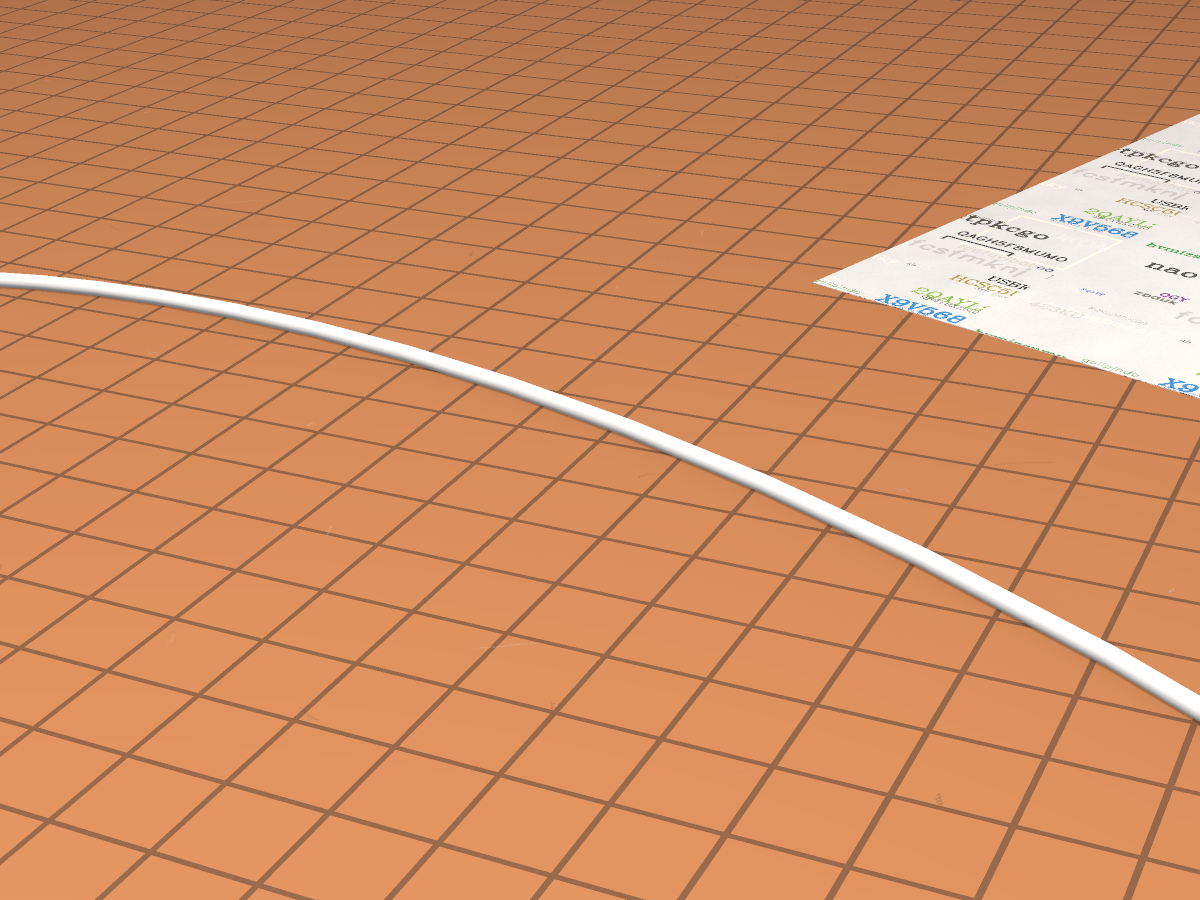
Of the spot at pixel (100, 195) and the spot at pixel (864, 873), which lies nearer to the camera? Answer in a sentence.
Answer: Pretty sure it's the spot at pixel (864, 873).
Say whether the spot at pixel (57, 651) sits closer to the lens than the spot at pixel (237, 266) does.
Answer: yep
Please compute the straight-line distance between the spot at pixel (944, 307) and the spot at pixel (100, 195). A rough figure will do. Answer in a sentence.
Answer: My estimate is 11 inches.
Work out how far the spot at pixel (331, 337) is from the camera's viewpoint. A rough figure will do. Tell me briefly.
Answer: Approximately 21 inches.
Compute the depth of the spot at pixel (944, 307) in camera coordinates. A rough figure will do. Answer in a sentence.
Answer: Its depth is about 22 inches.
